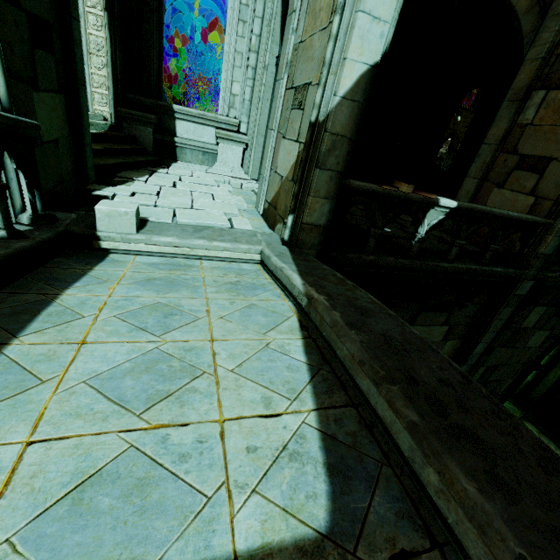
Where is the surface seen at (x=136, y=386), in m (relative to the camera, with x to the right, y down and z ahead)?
(-0.90, 0.66, 1.74)

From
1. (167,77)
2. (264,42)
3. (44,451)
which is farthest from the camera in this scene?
(167,77)

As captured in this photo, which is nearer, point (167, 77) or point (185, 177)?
point (185, 177)

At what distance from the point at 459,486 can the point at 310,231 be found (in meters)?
3.71

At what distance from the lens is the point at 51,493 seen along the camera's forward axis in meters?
1.18

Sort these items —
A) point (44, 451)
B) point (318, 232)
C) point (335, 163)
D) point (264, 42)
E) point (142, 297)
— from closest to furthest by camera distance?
point (44, 451), point (142, 297), point (335, 163), point (318, 232), point (264, 42)

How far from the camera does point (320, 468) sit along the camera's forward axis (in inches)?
58.9

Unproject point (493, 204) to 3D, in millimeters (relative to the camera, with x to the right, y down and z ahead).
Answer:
(5499, -1953, 7227)

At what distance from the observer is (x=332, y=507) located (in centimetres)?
134

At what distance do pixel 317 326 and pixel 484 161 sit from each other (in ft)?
25.6

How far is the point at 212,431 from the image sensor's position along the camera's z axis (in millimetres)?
1564

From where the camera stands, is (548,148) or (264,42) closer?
(548,148)

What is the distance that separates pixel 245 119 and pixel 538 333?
11.2 metres

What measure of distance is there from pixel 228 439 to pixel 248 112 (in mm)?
9370

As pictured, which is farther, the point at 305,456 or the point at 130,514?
the point at 305,456

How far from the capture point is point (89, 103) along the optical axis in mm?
7223

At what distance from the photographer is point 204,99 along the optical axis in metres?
15.0

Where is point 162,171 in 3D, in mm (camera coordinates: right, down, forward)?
(-3116, -2885, 7414)

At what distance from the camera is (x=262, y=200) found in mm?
6168

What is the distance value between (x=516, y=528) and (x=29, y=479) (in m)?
2.03

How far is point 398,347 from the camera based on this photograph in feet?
6.91

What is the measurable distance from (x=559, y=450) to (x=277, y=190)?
14.9 meters

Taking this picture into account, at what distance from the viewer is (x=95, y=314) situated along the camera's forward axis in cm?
237
